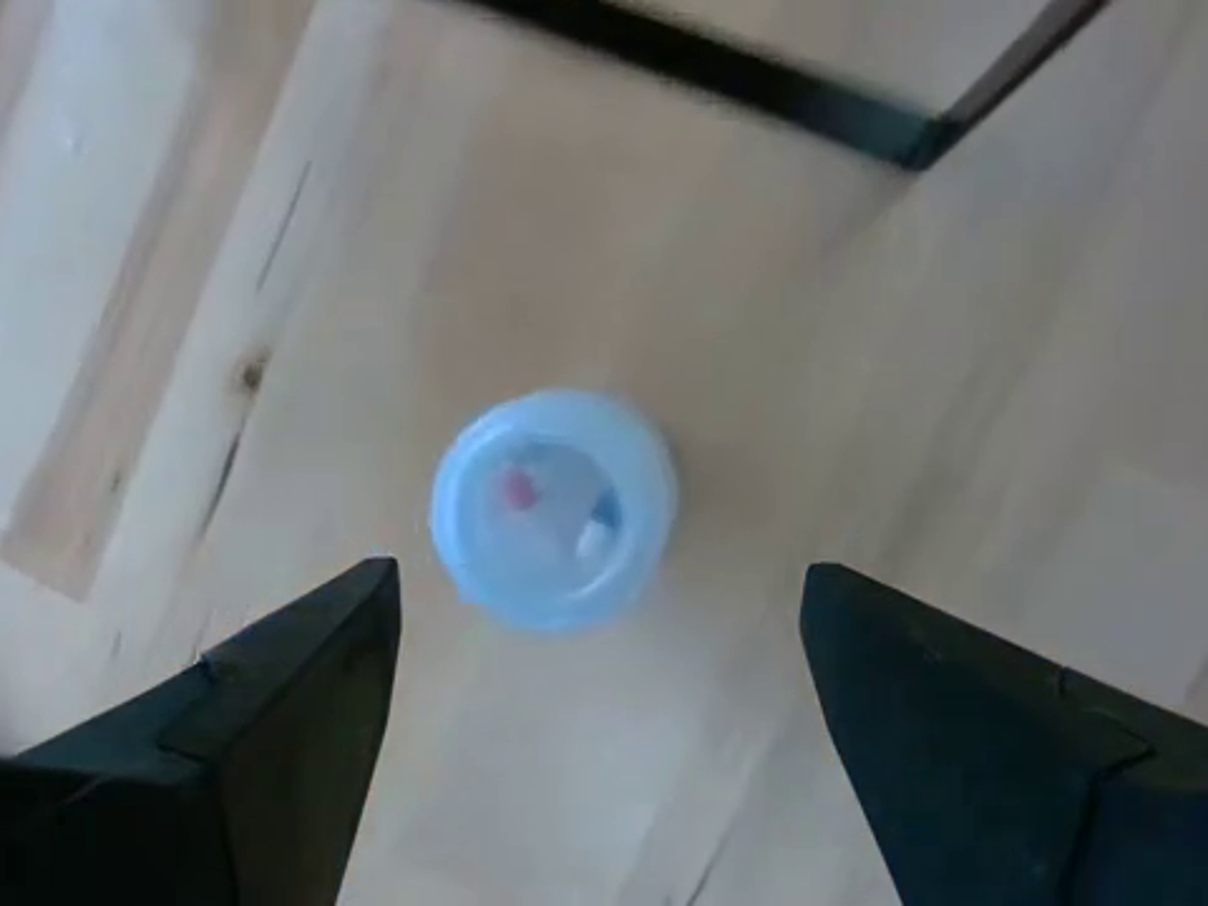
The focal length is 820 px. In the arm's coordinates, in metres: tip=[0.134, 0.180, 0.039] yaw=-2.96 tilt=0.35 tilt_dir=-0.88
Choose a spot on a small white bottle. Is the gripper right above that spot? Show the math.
Small white bottle: pixel (557, 504)
Going straight down, the gripper lands at: (643, 546)
Gap right in the image: about -0.018 m
Gap up in the image: about 0.007 m
Image right, in the arm's axes = (cos(yaw), sin(yaw)) = (cos(-2.96), sin(-2.96)) = (-0.984, -0.181)
Image up, in the arm's axes = (-sin(yaw), cos(yaw)) = (0.181, -0.984)
Move = gap right * image right + gap up * image up = -0.018 * (-0.984, -0.181) + 0.007 * (0.181, -0.984) = (0.019, -0.004) m
New position = tip + move = (0.134, 0.180) + (0.019, -0.004) = (0.153, 0.176) m
Length of the move = sqrt(0.019^2 + (-0.004)^2) = 0.019 m
Lined up (within 0.02 m)? 0.019 < 0.02, so yes
